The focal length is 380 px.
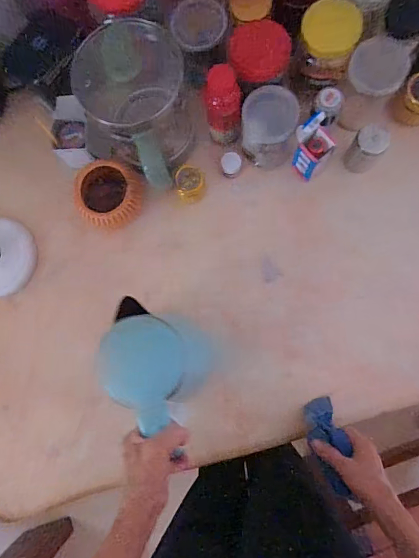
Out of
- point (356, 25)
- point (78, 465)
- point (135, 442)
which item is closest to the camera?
point (135, 442)

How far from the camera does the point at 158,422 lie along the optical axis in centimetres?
43.2

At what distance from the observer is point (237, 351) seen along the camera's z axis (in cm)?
65.7

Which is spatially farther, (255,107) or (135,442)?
(255,107)

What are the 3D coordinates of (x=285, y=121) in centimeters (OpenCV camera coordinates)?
(11.4, -23.8, 57.4)

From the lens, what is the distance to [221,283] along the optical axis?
26.09 inches

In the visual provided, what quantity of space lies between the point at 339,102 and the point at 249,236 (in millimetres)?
248

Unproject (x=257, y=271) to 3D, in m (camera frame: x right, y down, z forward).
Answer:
(0.083, -0.013, 0.661)

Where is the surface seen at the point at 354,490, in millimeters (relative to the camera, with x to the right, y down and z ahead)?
(183, 267, 480)

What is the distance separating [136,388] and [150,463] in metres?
0.08

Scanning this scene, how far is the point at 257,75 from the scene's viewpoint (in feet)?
1.79

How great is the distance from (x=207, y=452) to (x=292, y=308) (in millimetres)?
277

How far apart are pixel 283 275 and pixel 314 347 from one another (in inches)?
5.28

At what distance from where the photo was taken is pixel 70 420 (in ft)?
2.20

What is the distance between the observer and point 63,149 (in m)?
0.63

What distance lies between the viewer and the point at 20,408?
667 mm

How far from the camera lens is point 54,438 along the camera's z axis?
0.66 meters

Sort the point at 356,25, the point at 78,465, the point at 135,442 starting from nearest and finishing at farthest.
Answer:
the point at 135,442, the point at 356,25, the point at 78,465

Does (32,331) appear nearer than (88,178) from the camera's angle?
No

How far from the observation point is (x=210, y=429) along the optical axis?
0.63 meters

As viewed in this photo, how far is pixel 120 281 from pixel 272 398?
0.33m

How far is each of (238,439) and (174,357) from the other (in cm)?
26.2

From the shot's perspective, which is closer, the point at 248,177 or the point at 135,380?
the point at 135,380
